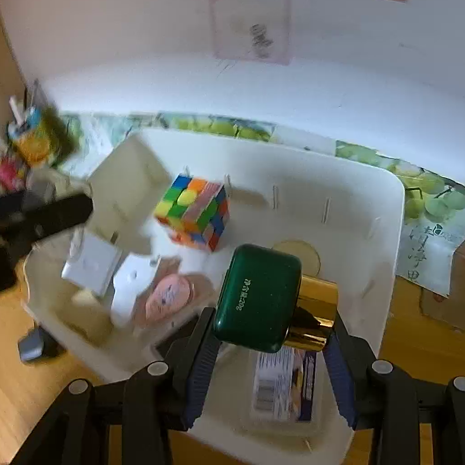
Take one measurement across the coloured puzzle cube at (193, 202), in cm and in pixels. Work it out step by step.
Physical size ≈ 7.0 cm
Edge pixels: (184, 244), (199, 179)
Size in the image = √((199 - 184)² + (244 - 179)²) = 67 px
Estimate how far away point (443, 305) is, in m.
0.243
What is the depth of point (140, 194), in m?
0.339
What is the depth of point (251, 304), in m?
0.093
